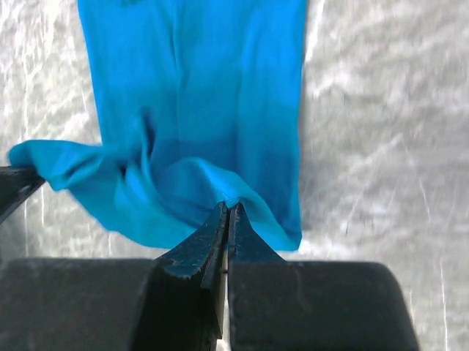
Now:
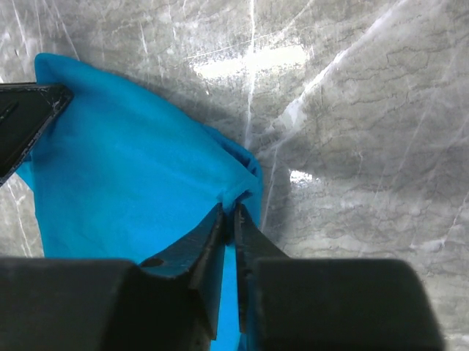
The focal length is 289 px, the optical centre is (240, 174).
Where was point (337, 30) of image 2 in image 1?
out of view
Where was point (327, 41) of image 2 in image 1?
out of view
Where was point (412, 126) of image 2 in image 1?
out of view
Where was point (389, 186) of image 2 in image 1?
out of view
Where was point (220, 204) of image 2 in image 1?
on the gripper
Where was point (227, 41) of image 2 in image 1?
out of view
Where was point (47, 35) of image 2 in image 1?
out of view
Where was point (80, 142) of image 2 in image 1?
out of view
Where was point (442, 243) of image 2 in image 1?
out of view
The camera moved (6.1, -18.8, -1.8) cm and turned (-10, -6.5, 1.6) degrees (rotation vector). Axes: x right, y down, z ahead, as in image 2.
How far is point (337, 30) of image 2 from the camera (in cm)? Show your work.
In image 1: out of view, so can't triangulate
Depth by eye ≈ 13.6 cm
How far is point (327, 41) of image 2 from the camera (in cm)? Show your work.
In image 1: out of view, so can't triangulate
Depth by eye ≈ 14.0 cm
